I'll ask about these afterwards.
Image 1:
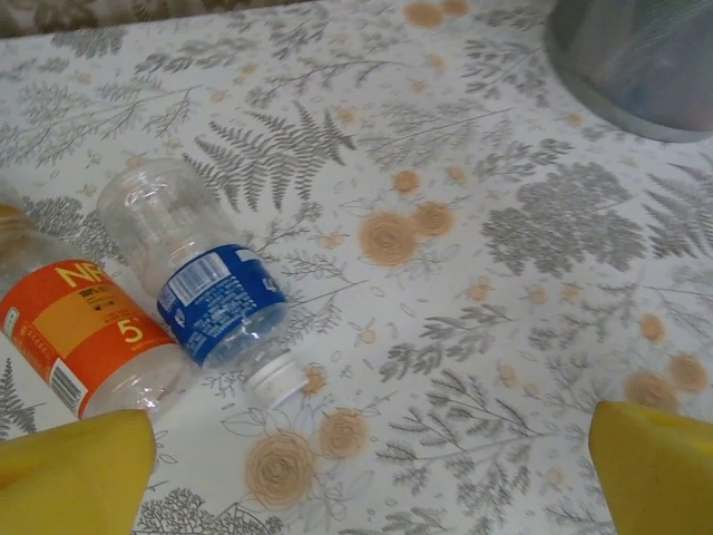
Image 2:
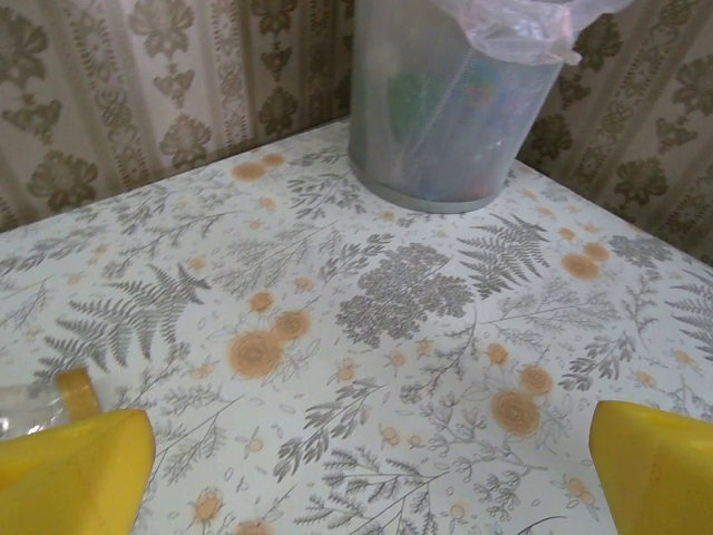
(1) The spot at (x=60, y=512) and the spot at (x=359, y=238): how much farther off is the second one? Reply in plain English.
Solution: In this image, the spot at (x=359, y=238) is behind the spot at (x=60, y=512) by roughly 41.2 cm.
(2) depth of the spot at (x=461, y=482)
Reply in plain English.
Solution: The spot at (x=461, y=482) sits 31.0 cm from the camera.
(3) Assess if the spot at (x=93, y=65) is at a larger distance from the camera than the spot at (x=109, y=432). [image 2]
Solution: yep
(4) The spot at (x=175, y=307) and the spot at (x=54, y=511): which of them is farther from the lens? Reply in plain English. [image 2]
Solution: Given the spot at (x=175, y=307) and the spot at (x=54, y=511), the farther one from the lens is the spot at (x=175, y=307).
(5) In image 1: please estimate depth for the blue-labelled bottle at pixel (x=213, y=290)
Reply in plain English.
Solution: Seen from the camera, the blue-labelled bottle at pixel (x=213, y=290) lies at a depth of 23.1 cm.
